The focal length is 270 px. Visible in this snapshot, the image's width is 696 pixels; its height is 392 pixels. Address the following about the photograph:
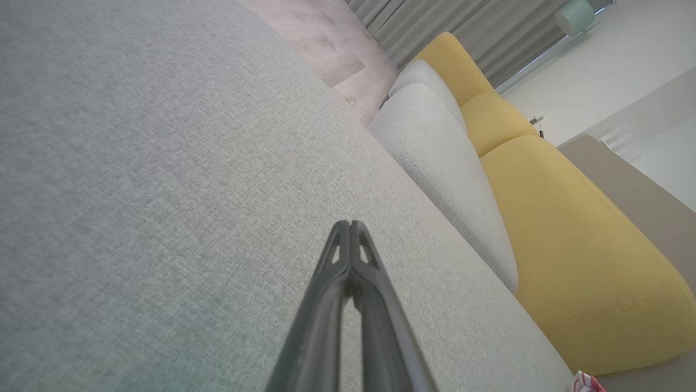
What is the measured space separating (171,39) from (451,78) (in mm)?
2783

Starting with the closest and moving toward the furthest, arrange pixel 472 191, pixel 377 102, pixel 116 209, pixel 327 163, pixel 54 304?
pixel 54 304, pixel 116 209, pixel 327 163, pixel 472 191, pixel 377 102

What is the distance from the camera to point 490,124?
1744mm

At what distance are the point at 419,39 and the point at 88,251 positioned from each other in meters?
3.65

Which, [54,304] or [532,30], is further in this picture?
[532,30]

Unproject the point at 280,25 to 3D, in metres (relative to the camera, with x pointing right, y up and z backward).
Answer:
(-0.334, 0.907, -1.300)

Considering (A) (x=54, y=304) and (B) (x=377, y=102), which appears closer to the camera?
(A) (x=54, y=304)

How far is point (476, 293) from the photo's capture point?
1.065 ft

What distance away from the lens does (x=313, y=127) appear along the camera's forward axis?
26.1cm

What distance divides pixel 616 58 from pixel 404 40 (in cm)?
200.7

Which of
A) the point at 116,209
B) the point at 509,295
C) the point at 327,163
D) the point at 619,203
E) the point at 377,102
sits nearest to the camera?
the point at 116,209

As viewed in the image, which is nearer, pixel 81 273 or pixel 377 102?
pixel 81 273

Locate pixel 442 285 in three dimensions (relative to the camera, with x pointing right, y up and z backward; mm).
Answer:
(97, -79, -272)

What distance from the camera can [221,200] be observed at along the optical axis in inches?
5.85

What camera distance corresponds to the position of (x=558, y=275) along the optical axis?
2.428 feet

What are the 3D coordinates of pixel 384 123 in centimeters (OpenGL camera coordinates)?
(12.0, 27.7, -87.6)

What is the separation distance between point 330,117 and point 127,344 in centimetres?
27.0

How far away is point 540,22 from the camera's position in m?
2.68

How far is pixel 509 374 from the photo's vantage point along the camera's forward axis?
277 mm

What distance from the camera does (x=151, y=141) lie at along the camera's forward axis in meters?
0.14

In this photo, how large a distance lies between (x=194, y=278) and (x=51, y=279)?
0.158 feet

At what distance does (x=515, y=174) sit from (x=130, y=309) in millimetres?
1414

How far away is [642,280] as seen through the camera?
0.60m
